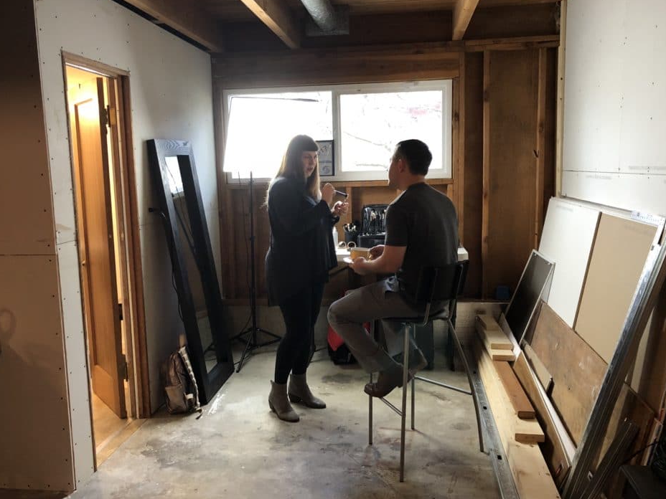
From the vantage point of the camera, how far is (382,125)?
13.7 ft

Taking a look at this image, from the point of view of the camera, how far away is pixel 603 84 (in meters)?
3.02

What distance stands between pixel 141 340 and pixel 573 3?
3433 millimetres

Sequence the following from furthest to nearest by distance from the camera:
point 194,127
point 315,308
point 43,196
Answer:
point 194,127 > point 315,308 > point 43,196

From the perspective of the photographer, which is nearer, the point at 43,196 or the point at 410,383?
the point at 43,196

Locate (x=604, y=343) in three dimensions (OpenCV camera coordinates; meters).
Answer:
(1.20, 0.42, 2.42)

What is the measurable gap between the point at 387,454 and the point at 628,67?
223 centimetres

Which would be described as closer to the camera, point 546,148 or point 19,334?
point 19,334

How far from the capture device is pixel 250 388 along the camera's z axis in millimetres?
3531

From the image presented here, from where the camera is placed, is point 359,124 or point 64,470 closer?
point 64,470

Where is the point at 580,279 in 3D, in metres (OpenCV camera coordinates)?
(1.33, 0.16, 2.95)

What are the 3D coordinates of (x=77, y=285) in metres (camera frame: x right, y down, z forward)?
(-1.13, 0.16, 2.44)

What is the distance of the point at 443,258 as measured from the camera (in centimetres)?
247

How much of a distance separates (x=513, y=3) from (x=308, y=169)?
2111mm

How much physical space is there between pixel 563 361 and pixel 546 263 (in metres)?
0.96

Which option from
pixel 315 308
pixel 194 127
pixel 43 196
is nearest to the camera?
pixel 43 196

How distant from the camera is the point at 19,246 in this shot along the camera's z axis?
230 cm

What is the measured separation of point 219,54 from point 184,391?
256cm

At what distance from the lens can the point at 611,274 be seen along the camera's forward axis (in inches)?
102

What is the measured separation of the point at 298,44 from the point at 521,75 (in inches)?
64.7

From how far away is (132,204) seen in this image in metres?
2.99

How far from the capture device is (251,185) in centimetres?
403

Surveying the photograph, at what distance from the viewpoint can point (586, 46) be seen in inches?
130
